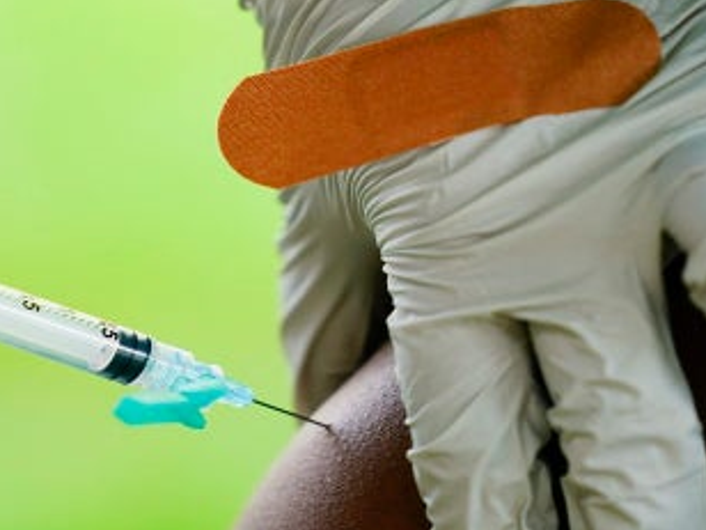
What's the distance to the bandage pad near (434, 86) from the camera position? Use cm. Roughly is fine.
Approx. 31 cm.

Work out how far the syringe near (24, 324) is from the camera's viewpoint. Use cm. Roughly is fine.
Approx. 32 cm.

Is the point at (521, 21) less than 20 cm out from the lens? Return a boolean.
False

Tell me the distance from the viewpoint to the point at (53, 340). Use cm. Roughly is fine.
Approx. 33 cm.

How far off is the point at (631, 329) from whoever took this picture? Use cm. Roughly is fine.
Approx. 29 cm.

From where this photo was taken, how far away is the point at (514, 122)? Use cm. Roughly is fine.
Approx. 30 cm.

